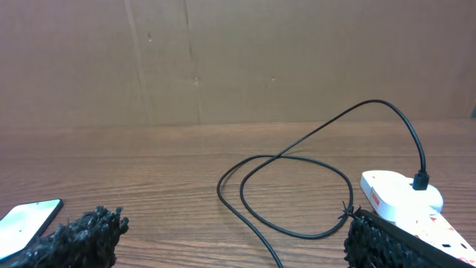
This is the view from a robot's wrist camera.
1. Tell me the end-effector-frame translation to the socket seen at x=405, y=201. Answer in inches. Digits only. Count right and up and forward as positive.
(+7.9, -4.7, +6.0)
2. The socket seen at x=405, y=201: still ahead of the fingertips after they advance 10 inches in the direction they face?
No.
